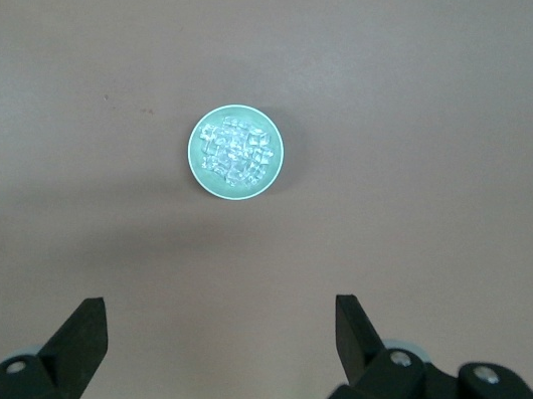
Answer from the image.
Question: Does the photo show a bowl?
Answer: yes

